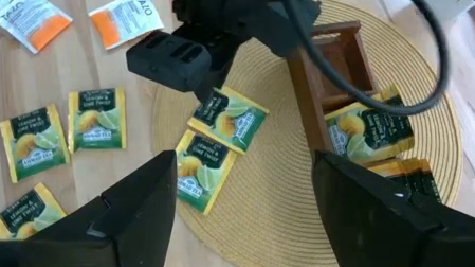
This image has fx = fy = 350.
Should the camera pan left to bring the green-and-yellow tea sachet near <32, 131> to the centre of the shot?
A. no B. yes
B
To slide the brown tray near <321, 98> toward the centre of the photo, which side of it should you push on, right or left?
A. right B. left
A
